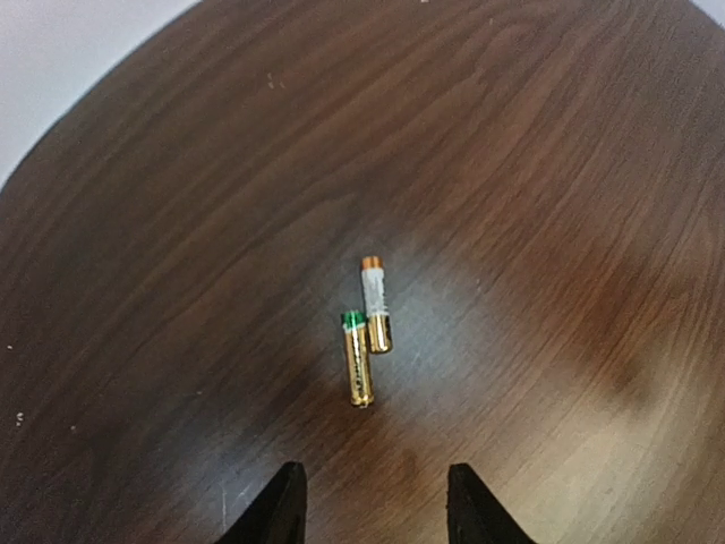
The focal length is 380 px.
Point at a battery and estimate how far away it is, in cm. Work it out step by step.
Position in the image: (354, 320)
Opposite edges: (352, 310), (362, 407)
Apparent span = √((362 - 352)² + (407 - 310)²) = 98 px
Real span ≈ 4.3 cm
Depth = focal length · real span / apparent span = 380 · 4.3 / 98 = 16.7 cm
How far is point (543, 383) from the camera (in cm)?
16.8
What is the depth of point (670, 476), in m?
0.150
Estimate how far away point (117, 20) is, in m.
0.219
